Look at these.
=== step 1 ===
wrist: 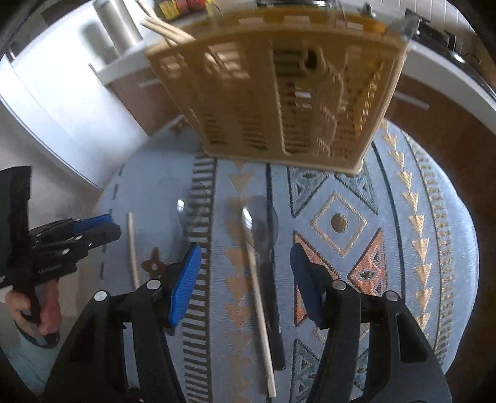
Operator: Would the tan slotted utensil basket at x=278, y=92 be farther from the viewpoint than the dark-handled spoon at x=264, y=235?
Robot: No
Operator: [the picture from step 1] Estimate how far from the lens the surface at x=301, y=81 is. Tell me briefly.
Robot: Around 10.1 centimetres.
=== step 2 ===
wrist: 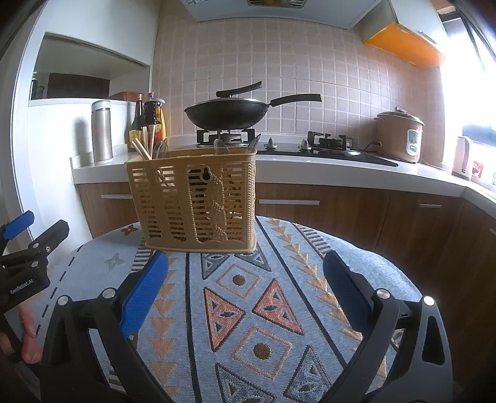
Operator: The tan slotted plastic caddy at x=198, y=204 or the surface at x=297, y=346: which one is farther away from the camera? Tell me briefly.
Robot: It would be the tan slotted plastic caddy at x=198, y=204.
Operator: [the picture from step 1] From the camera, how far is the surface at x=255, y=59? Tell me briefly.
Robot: Its depth is about 9.3 centimetres.
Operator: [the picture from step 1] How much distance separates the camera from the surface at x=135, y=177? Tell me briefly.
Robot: Its depth is about 24.6 centimetres.
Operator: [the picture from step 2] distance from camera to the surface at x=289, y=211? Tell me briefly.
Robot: The camera is 44.6 centimetres from the surface at x=289, y=211.
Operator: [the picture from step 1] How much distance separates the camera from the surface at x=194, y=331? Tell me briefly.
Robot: I'd say 15.1 centimetres.
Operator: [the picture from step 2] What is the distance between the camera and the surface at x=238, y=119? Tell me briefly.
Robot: It's 58.3 centimetres away.
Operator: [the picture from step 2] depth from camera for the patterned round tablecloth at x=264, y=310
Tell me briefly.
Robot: 18.2 centimetres from the camera.
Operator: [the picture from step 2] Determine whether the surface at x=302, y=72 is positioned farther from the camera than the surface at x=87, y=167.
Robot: Yes
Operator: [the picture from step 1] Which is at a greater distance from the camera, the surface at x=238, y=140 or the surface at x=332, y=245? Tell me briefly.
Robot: Probably the surface at x=238, y=140.
